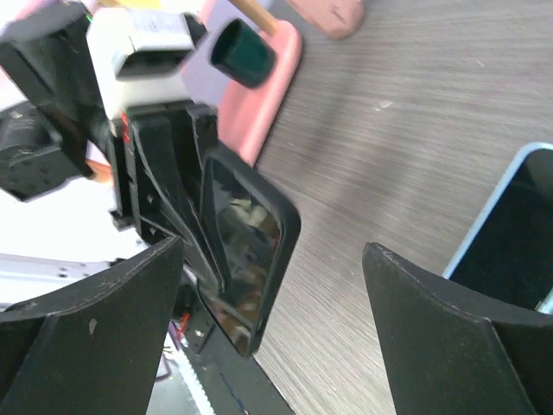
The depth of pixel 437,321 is 8 centimeters.
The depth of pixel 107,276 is 10 centimeters.
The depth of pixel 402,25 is 45 centimeters.
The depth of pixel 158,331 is 12 centimeters.
